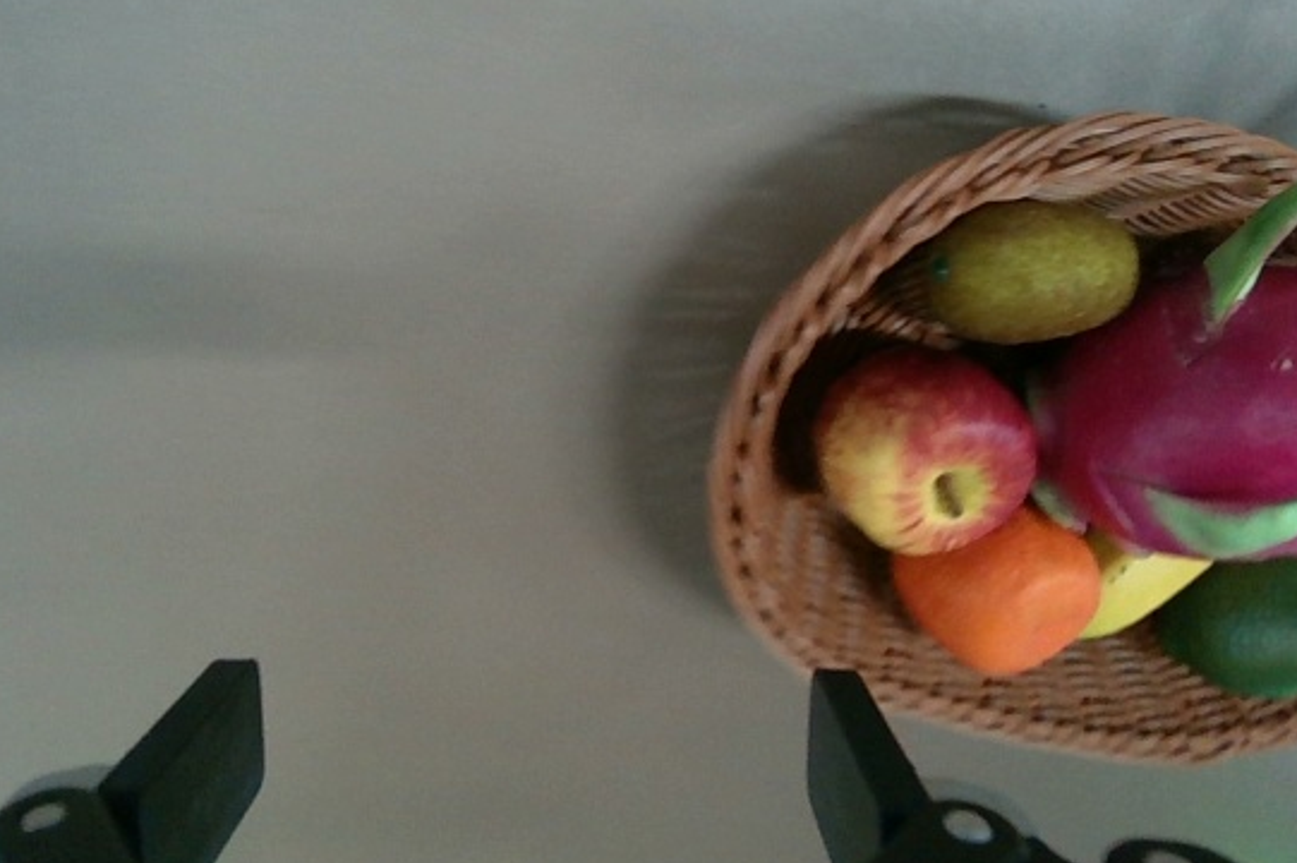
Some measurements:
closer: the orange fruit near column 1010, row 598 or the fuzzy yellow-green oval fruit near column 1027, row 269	the fuzzy yellow-green oval fruit
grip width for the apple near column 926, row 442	7 centimetres
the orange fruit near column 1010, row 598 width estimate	7 centimetres
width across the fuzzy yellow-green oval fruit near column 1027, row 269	4 centimetres
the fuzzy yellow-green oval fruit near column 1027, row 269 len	6 centimetres
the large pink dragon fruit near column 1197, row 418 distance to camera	28 centimetres
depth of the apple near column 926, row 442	30 centimetres
